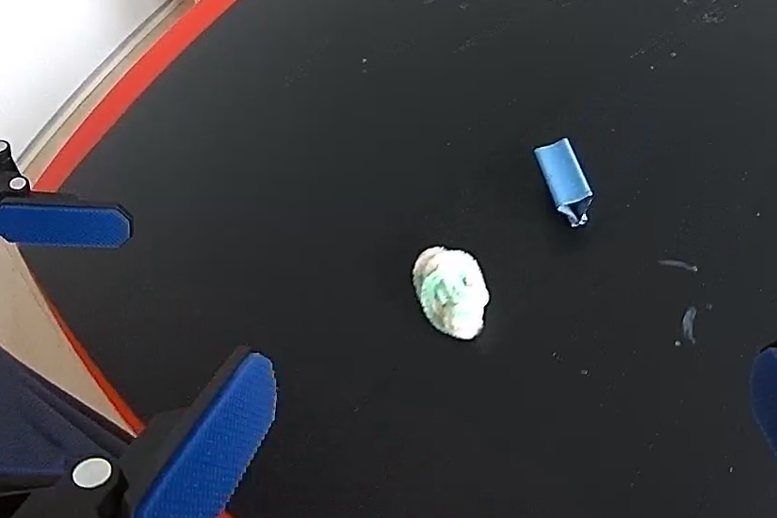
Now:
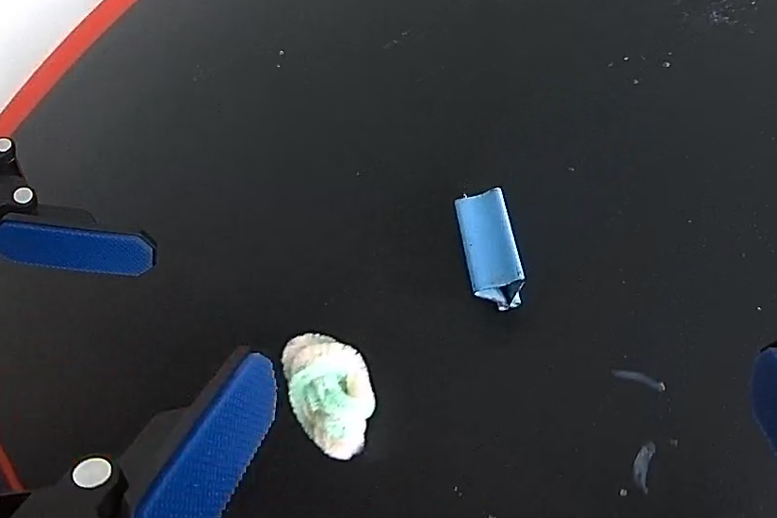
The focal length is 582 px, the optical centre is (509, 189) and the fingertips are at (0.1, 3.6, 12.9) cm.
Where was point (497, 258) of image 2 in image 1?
[571, 184]
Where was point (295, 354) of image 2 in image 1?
[426, 262]
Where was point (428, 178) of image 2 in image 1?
[507, 141]
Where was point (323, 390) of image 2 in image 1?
[450, 286]
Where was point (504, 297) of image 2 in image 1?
[575, 215]
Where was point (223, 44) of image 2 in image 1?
[309, 55]
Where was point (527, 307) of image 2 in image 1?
[592, 224]
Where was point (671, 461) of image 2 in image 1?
[709, 322]
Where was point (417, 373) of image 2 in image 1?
[515, 274]
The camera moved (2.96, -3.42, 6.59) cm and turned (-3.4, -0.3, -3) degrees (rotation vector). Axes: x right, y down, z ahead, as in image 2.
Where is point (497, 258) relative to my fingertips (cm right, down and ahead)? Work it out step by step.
Same point in image 1: (571, 184)
Lens distortion: small
With the camera's turn undone = (571, 184) rotated by (3.4, 0.3, 3) degrees = (575, 153)
Disparity in y = 153 - 258 = -105 px
Pixels from centre = 153 - 189 = -36 px
Depth = (focal length × move down - pixels from centre × move ahead) / disparity = (582 × (-3.42) - (-36) × 6.59) / (-105) = (-1990.44 - (-237.24)) / (-105) = -1753.2 / (-105) = 16.7 cm
Right of the camera = (x - centre x) × depth / focal length = (497 - 509) × 16.7 / 582 = -0.3 cm
Down from the camera = (y - centre y) × depth / focal length = (258 - 189) × 16.7 / 582 = 2.0 cm
Offset = (right, down, depth) - fingertips = (-0.3, 2.0, 16.7) - (0.1, 3.6, 12.9) = (-0.4, -1.6, 3.8) cm
Would the fingertips close on that exact spot? no
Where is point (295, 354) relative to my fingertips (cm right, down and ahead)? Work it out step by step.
Same point in image 1: (426, 262)
Lens distortion: too large to triangulate
Depth ≈ 15.4 cm
Right of the camera ≈ -6.1 cm
Down from the camera ≈ 4.7 cm
Offset = (right, down, depth) - fingertips = (-6.1, 4.7, 15.4) - (0.1, 3.6, 12.9) = (-6.2, 1.1, 2.5) cm
Would the fingertips close on that exact spot? no
